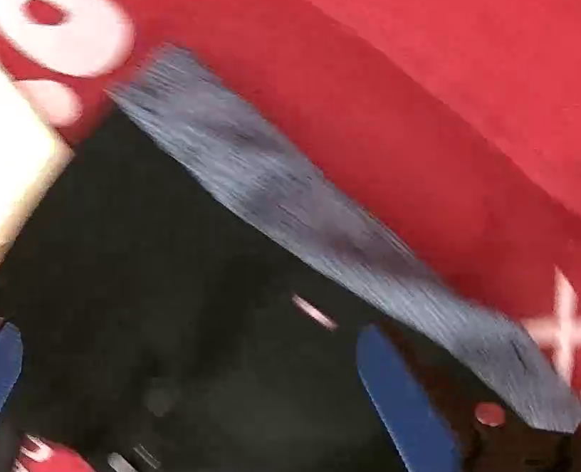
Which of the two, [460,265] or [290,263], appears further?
[460,265]

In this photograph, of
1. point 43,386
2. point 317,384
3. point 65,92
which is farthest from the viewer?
point 65,92

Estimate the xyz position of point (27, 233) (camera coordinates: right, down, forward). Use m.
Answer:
(-0.131, 0.000, 0.193)

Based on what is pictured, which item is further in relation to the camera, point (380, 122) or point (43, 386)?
point (380, 122)

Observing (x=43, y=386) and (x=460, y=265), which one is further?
(x=460, y=265)

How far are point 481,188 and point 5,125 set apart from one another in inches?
12.60

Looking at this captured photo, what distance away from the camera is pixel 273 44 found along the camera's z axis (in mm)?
250

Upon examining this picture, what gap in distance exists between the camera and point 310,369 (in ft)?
0.700

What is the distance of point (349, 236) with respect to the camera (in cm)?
22.0

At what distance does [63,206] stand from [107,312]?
59 mm

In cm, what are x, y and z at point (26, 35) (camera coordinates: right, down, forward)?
(-18.9, -14.9, 25.7)

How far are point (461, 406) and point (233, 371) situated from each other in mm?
140

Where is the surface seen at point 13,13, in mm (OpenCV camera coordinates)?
(-205, -173, 256)

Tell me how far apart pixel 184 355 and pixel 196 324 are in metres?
0.016

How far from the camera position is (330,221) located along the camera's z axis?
0.218m

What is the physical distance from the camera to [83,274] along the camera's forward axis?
19.5cm

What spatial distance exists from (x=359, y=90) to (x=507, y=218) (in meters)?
0.125

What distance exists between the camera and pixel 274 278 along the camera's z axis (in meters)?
0.214

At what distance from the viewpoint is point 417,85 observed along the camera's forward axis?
9.67 inches

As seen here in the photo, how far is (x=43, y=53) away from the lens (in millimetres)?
258

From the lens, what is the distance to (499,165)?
25.2cm

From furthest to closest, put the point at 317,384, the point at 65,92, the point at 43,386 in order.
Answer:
the point at 65,92 > the point at 317,384 > the point at 43,386

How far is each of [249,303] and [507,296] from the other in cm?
17.5
